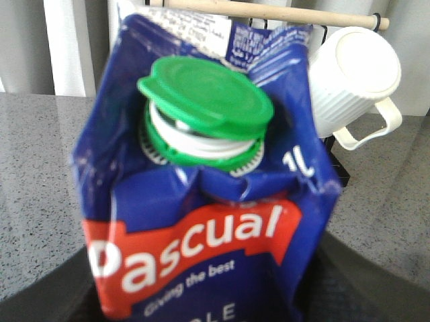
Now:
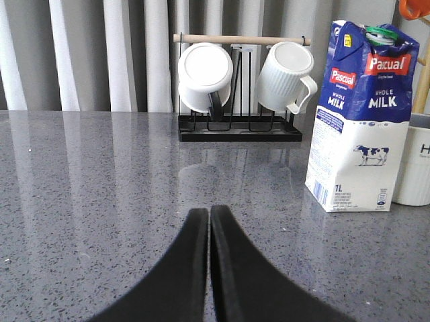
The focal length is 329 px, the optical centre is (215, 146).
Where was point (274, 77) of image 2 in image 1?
[329, 96]
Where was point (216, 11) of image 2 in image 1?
out of view
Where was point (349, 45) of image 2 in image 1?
out of view
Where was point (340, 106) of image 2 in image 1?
out of view
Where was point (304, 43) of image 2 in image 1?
[378, 28]
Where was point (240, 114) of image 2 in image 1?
hidden
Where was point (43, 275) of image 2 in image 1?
out of view
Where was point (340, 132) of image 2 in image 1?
out of view
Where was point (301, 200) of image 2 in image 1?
out of view
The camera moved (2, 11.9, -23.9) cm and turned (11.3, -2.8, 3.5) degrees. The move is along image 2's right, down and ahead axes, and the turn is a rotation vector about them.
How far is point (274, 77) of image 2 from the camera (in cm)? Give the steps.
In image 1: (329, 96)
Lens distortion: small
With the camera's turn undone = (329, 96) rotated by (-11.3, 2.8, -3.5) degrees = (344, 154)
Parallax in y = 154 - 77 = 77 px
Pixels from centre = 154 - 146 = 8 px
Depth = (focal length · move down - pixels from centre · move ahead) / parallax = (329 · 11.9 - 8 · (-23.9)) / 77 = (3915.1 - (-191.2)) / 77 = 4106.3 / 77 = 53.3 cm
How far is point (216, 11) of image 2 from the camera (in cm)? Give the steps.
In image 1: out of view, so can't triangulate
Depth ≈ 67.8 cm
